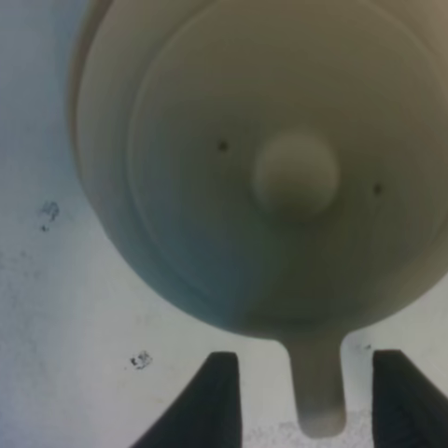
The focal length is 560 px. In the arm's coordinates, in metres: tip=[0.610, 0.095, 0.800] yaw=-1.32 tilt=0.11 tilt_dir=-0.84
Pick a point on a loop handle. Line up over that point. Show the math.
Loop handle: at (316, 397)
Going straight down, the gripper lands at: (301, 365)
Error right in the picture ≈ 0.003 m
Error up in the picture ≈ -0.004 m
Picture right, in the arm's axes = (cos(yaw), sin(yaw)) = (cos(-1.32), sin(-1.32)) = (0.248, -0.969)
Picture up, in the arm's axes = (-sin(yaw), cos(yaw)) = (0.969, 0.248)
Move = error right × picture right + error up × picture up = 0.003 × (0.248, -0.969) + (-0.004) × (0.969, 0.248) = (-0.003, -0.004) m
New position = tip + move = (0.610, 0.095) + (-0.003, -0.004) = (0.607, 0.091) m
Distance to move = √((-0.003)² + (-0.004)²) = 0.005 m
Already lined up (within 0.02 m)? 0.005 < 0.02, so yes
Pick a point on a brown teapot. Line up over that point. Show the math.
Brown teapot: at (295, 177)
Going straight down, the gripper lands at: (301, 365)
Error right in the picture ≈ -0.002 m
Error up in the picture ≈ 0.047 m
Picture right, in the arm's axes = (cos(yaw), sin(yaw)) = (cos(-1.32), sin(-1.32)) = (0.248, -0.969)
Picture up, in the arm's axes = (-sin(yaw), cos(yaw)) = (0.969, 0.248)
Move = error right × picture right + error up × picture up = -0.002 × (0.248, -0.969) + 0.047 × (0.969, 0.248) = (0.045, 0.014) m
New position = tip + move = (0.610, 0.095) + (0.045, 0.014) = (0.655, 0.109) m
Distance to move = √(0.045² + 0.014²) = 0.047 m
Already lined up (within 0.02 m)? 0.047 ≥ 0.02, so no
